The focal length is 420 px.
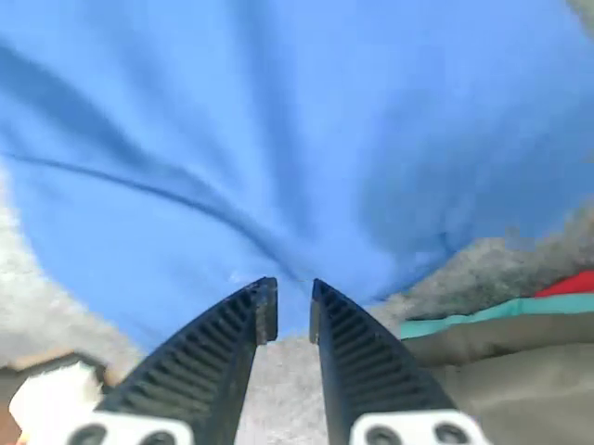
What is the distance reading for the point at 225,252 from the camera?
0.600 feet

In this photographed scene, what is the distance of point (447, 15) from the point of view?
0.401 ft

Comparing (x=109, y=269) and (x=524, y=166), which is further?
(x=109, y=269)

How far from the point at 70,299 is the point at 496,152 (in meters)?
0.21

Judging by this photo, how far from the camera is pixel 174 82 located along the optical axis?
0.14m

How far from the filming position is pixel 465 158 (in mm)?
146

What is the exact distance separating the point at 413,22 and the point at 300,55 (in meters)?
0.04

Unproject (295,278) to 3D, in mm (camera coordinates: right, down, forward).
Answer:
(-5, 25, 186)

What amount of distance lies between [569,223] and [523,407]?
0.222 feet

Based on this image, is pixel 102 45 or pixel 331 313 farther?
pixel 102 45

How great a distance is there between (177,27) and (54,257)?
0.417 feet

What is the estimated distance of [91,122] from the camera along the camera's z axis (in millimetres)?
156

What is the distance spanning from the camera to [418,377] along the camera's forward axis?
0.09 m

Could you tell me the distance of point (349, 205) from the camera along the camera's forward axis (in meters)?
0.16

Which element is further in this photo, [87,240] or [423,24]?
[87,240]

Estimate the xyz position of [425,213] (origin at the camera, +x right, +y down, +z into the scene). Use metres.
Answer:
(0.045, -0.004, 0.160)

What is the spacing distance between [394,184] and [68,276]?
0.526 feet

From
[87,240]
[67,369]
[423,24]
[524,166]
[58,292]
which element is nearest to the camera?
[423,24]

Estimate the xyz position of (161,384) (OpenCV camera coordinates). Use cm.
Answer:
(-3.0, 3.3, 8.6)

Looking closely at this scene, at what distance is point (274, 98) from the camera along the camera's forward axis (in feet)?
0.47

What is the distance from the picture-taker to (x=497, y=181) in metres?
0.15

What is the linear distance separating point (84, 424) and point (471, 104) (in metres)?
0.13

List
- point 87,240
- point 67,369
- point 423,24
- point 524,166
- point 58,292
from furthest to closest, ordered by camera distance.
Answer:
point 67,369 > point 58,292 > point 87,240 > point 524,166 > point 423,24
